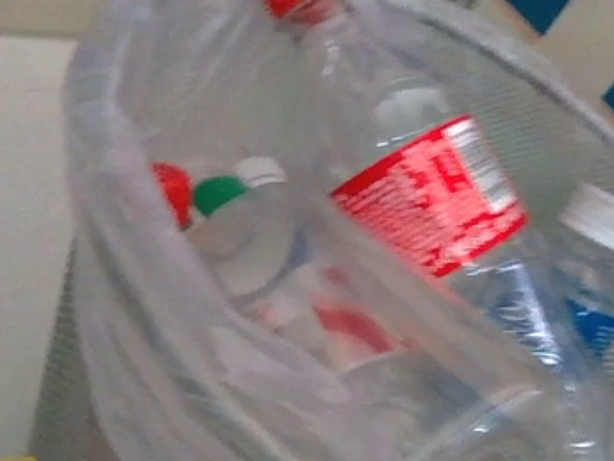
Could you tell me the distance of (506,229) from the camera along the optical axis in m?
0.236

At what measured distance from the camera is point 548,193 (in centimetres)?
33.6

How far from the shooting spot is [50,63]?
2.037 ft

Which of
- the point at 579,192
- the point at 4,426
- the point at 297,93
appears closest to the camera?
the point at 297,93

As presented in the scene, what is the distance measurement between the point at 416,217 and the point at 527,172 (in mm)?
129

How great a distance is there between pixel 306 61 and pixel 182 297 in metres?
0.149

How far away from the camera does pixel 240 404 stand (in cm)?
13.2

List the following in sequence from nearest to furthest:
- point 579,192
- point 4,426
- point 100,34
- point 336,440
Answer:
point 336,440, point 100,34, point 579,192, point 4,426

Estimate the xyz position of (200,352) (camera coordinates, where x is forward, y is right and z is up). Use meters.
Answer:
(0.136, -0.020, -0.023)

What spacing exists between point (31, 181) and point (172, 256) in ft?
1.377

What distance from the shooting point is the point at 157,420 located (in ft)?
0.474

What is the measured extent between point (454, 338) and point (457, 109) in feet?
0.314

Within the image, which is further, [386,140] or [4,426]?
[4,426]

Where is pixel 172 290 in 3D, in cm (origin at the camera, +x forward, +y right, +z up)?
(14.1, -2.6, -1.2)

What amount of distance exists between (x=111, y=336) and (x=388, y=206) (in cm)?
11.5

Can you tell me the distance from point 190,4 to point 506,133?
170mm

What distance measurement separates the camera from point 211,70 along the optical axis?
0.881 feet

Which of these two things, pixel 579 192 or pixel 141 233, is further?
pixel 579 192

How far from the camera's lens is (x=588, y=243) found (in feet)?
0.954

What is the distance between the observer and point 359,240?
23.5 cm

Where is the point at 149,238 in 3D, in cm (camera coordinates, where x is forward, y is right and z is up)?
(14.6, -3.2, -0.2)

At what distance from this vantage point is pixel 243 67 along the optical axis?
0.911 feet
